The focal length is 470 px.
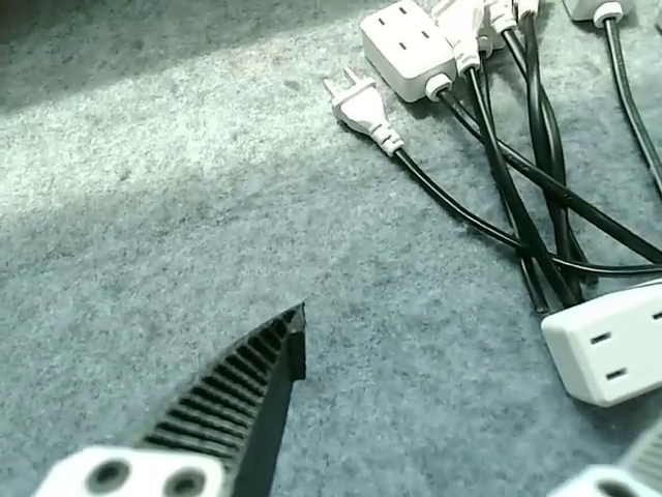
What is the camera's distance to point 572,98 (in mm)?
215

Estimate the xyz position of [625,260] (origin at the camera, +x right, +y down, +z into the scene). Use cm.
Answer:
(11.4, 0.4, 18.1)

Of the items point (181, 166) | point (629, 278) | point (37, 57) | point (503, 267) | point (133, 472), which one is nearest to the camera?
point (133, 472)

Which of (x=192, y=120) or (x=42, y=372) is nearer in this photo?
(x=42, y=372)

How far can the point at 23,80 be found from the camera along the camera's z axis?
28.3cm

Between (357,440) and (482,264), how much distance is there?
0.084m

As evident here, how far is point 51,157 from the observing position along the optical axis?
9.94 inches

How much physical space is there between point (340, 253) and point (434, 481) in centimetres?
9.3

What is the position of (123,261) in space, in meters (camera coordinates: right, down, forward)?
(-0.096, 0.005, 0.218)

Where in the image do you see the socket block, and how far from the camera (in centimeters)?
(610,342), 14.9 centimeters

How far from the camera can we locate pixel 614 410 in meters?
0.162

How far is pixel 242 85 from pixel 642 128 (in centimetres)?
19.1

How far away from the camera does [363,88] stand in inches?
8.64

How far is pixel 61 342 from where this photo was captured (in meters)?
0.206

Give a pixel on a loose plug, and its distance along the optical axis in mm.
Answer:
[357, 104], 219 mm

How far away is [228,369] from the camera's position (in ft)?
0.331

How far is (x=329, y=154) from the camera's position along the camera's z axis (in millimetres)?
224

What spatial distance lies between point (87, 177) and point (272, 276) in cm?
11.9

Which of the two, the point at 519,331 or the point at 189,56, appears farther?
the point at 189,56
